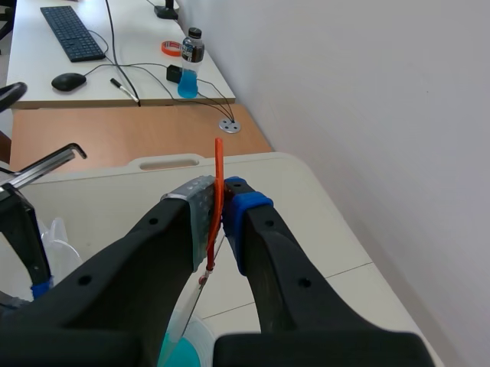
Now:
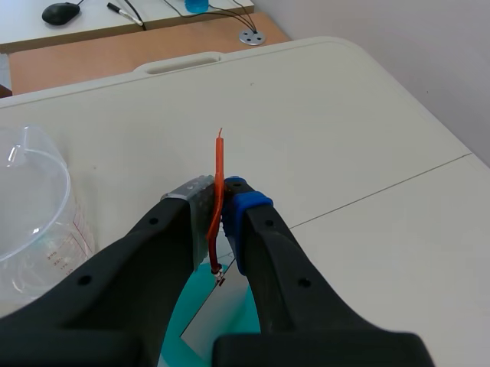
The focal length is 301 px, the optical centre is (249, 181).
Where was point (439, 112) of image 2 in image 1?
[365, 217]
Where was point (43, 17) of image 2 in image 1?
[52, 83]
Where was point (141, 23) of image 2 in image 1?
[137, 100]
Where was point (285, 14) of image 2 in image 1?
[260, 112]
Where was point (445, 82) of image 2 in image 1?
[369, 197]
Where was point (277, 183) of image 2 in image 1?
[227, 273]
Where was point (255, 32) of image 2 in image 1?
[232, 121]
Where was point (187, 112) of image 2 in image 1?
hidden
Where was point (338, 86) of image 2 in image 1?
[285, 197]
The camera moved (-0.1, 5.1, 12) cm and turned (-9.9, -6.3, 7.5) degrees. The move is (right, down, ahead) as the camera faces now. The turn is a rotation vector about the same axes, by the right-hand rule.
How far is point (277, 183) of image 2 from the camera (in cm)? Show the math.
Match in image 1: (227, 273)
Lens distortion: small
Without the rotation = (227, 273) rotated by (9.9, 6.3, -7.5) degrees = (269, 218)
Disparity in y = 218 - 183 = 35 px
Pixels from centre = 218 - 181 = 37 px
Depth = (focal length * move down - pixels from centre * move ahead) / disparity = (301 * 5.1 - 37 * 12) / 35 = (1535.1 - 444) / 35 = 1091.1 / 35 = 31.2 cm
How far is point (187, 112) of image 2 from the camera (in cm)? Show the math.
Match in image 1: hidden, so can't triangulate
Estimated depth: about 35.3 cm
